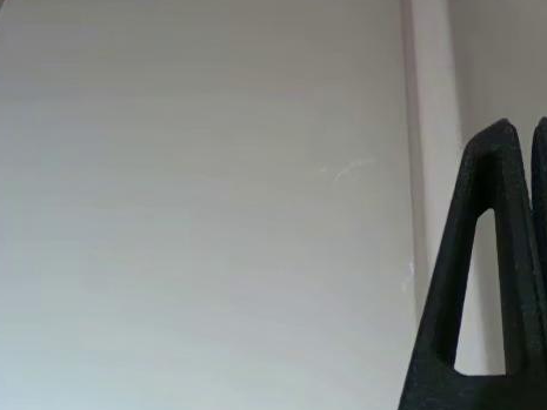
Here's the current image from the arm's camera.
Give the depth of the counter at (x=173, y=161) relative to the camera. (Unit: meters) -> about 0.37 meters
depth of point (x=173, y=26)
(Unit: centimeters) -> about 43 centimeters
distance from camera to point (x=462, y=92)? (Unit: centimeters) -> about 30 centimeters
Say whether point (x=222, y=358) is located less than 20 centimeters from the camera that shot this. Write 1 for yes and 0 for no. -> 0
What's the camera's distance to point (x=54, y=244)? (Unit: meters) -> about 0.35 meters
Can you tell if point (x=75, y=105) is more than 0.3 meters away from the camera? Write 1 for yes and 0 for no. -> 1
